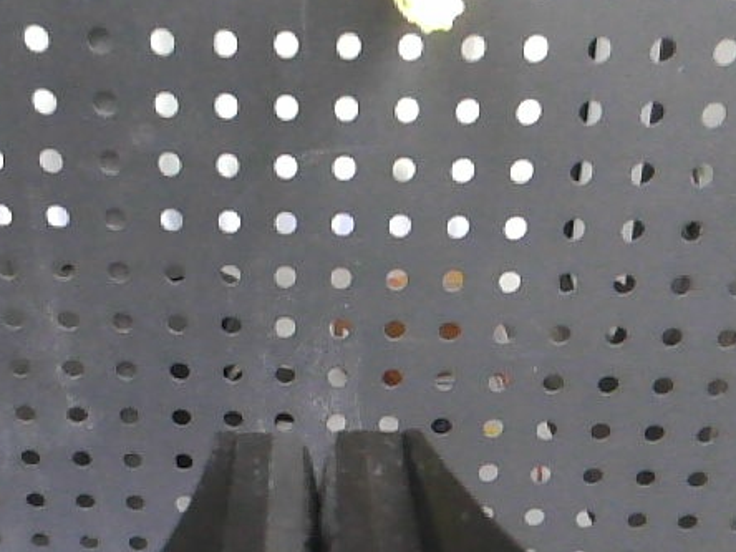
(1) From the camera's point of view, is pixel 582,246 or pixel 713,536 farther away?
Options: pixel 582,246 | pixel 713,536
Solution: pixel 713,536
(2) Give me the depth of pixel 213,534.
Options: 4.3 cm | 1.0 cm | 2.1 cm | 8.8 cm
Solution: 8.8 cm
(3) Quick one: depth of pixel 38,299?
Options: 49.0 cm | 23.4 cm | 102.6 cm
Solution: 23.4 cm
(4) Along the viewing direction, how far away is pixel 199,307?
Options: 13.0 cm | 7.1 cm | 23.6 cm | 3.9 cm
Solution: 23.6 cm
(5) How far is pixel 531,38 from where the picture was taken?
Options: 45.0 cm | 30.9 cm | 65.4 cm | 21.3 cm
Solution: 21.3 cm
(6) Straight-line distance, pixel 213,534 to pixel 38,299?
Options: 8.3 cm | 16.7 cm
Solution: 16.7 cm
